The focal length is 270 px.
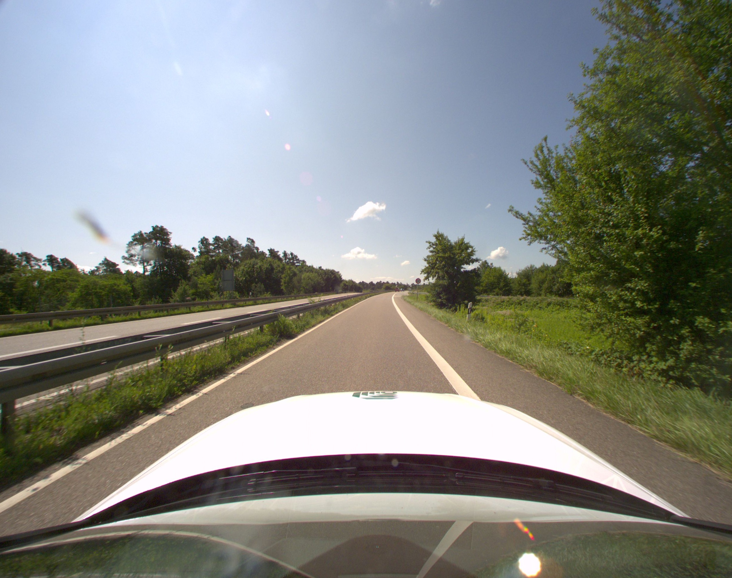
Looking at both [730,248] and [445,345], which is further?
[445,345]

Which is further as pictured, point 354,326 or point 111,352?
point 354,326

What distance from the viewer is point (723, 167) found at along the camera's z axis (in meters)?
3.55

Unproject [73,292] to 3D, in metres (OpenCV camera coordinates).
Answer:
(-70.17, 1.12, 64.67)

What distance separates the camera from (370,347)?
23.1 ft

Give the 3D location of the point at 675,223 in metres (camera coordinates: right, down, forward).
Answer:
(4.60, -0.96, 4.14)

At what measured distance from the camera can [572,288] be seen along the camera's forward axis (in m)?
6.19

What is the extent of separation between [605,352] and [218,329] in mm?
8143

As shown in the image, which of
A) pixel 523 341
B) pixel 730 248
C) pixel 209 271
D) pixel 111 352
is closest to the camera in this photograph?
pixel 111 352

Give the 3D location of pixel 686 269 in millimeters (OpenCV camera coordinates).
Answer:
(4796, -271, 4165)

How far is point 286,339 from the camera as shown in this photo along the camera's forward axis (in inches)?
329

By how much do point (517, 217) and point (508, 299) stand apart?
2885 cm

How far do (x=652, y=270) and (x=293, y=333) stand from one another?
28.6 feet

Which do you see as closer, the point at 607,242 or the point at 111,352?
the point at 111,352

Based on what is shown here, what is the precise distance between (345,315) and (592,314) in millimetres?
11902

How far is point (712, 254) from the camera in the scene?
403 centimetres

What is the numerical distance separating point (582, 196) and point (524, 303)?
30734mm

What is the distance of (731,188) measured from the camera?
389cm

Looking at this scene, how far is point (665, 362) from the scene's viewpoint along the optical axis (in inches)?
162

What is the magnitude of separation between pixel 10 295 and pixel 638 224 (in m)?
111

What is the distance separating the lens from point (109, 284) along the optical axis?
5514 cm

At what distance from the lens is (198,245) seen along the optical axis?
7833 centimetres

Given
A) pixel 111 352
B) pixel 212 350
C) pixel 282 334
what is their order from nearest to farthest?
pixel 111 352
pixel 212 350
pixel 282 334
